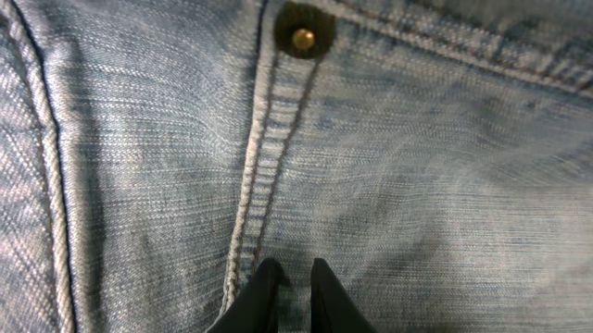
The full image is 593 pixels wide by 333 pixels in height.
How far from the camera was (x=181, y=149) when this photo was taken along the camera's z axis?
0.358 feet

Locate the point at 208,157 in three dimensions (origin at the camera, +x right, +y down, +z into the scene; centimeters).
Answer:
(-3.3, -0.4, 11.0)

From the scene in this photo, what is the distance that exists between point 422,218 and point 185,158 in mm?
104

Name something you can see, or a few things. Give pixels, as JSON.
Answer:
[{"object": "metal rivet", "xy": [303, 37]}]

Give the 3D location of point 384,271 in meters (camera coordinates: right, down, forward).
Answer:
(0.038, 0.045, 0.131)

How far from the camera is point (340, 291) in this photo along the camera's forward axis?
7.1 cm

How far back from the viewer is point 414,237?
0.440 ft

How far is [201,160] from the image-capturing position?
11.0cm

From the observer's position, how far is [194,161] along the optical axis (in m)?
0.110

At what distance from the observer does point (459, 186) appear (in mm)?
139

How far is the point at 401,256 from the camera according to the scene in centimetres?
13.3

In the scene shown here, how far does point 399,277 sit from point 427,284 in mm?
14

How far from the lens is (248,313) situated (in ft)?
0.202
